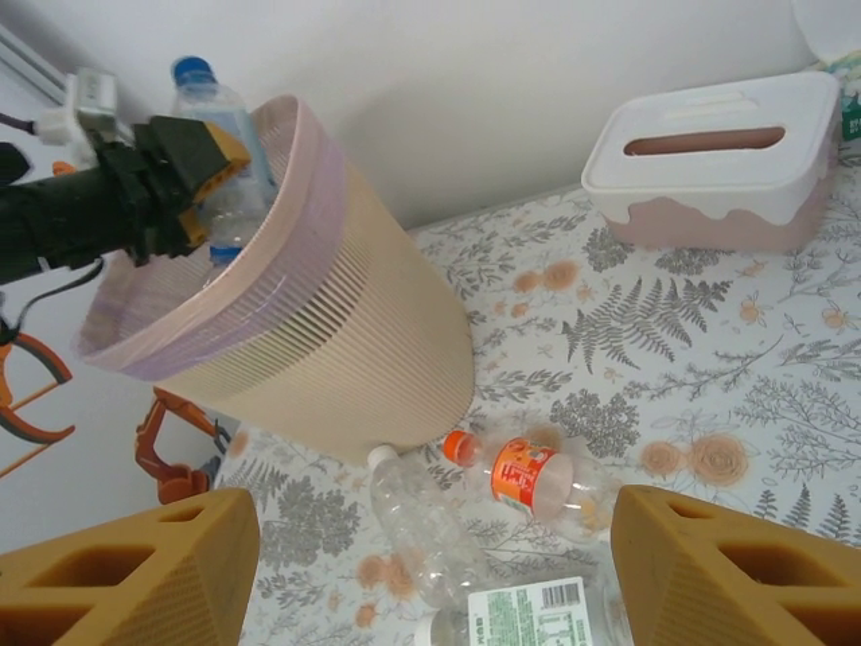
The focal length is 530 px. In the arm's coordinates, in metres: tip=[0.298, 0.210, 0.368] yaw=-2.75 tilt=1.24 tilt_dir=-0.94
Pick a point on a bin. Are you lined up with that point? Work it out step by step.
Bin: pixel (338, 338)
Going straight down, the gripper lands: below the picture
Error right in the picture ≈ -0.197 m
Error up in the picture ≈ 0.231 m
Picture right, in the arm's axes = (cos(yaw), sin(yaw)) = (cos(-2.75), sin(-2.75)) = (-0.924, -0.382)
Picture up, in the arm's axes = (-sin(yaw), cos(yaw)) = (0.382, -0.924)
Move = error right × picture right + error up × picture up = -0.197 × (-0.924, -0.382) + 0.231 × (0.382, -0.924) = (0.270, -0.138) m
New position = tip + move = (0.298, 0.210) + (0.270, -0.138) = (0.568, 0.072) m
Length of the move = √(0.270² + (-0.138)²) = 0.303 m
Lined up (within 0.02 m)? 0.303 ≥ 0.02, so no
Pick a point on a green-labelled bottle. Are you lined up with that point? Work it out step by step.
Green-labelled bottle: pixel (532, 611)
Going straight down, the gripper lands: below the picture
Error right in the picture ≈ -0.126 m
Error up in the picture ≈ 0.051 m
Picture right, in the arm's axes = (cos(yaw), sin(yaw)) = (cos(-2.75), sin(-2.75)) = (-0.924, -0.382)
Picture up, in the arm's axes = (-sin(yaw), cos(yaw)) = (0.382, -0.924)
Move = error right × picture right + error up × picture up = -0.126 × (-0.924, -0.382) + 0.051 × (0.382, -0.924) = (0.136, 0.001) m
New position = tip + move = (0.298, 0.210) + (0.136, 0.001) = (0.434, 0.211) m
Length of the move = √(0.136² + 0.001²) = 0.136 m
Lined up (within 0.02 m)? 0.136 ≥ 0.02, so no
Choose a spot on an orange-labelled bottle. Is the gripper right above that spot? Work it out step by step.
Orange-labelled bottle: pixel (532, 474)
Going straight down, the gripper lands: below the picture
Error right in the picture ≈ -0.103 m
Error up in the picture ≈ 0.141 m
Picture right, in the arm's axes = (cos(yaw), sin(yaw)) = (cos(-2.75), sin(-2.75)) = (-0.924, -0.382)
Picture up, in the arm's axes = (-sin(yaw), cos(yaw)) = (0.382, -0.924)
Move = error right × picture right + error up × picture up = -0.103 × (-0.924, -0.382) + 0.141 × (0.382, -0.924) = (0.149, -0.091) m
New position = tip + move = (0.298, 0.210) + (0.149, -0.091) = (0.447, 0.119) m
Length of the move = √(0.149² + (-0.091)²) = 0.175 m
Lined up (within 0.02 m)? 0.175 ≥ 0.02, so no
